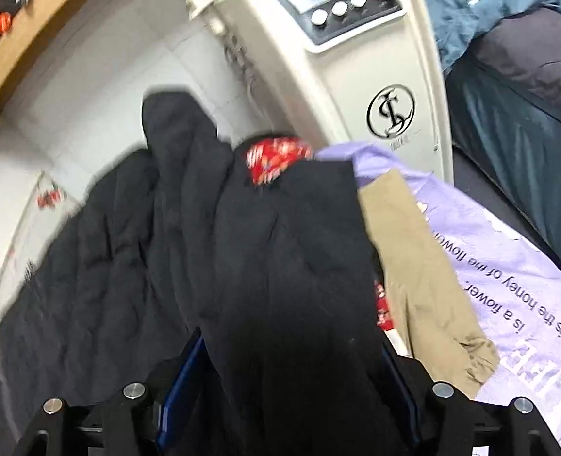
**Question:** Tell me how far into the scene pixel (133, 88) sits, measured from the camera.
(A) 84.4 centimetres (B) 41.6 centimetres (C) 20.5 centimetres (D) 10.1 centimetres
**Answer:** (A) 84.4 centimetres

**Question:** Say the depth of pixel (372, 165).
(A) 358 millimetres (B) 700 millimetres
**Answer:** (A) 358 millimetres

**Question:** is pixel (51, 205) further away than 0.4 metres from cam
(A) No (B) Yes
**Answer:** (B) Yes

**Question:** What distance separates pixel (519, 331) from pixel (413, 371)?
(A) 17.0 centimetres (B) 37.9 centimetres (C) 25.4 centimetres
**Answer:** (C) 25.4 centimetres

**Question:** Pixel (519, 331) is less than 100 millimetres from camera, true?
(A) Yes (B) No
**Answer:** (B) No

